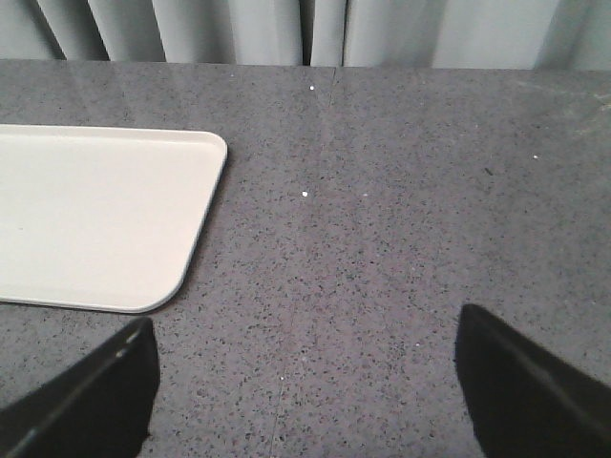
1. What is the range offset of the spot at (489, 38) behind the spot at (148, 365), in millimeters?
about 474 millimeters
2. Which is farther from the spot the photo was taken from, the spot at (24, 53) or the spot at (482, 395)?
the spot at (24, 53)
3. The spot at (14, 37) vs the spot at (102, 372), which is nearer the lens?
the spot at (102, 372)
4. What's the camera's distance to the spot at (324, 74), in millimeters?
about 595 millimeters
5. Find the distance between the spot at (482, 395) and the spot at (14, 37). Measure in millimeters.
about 749 millimeters
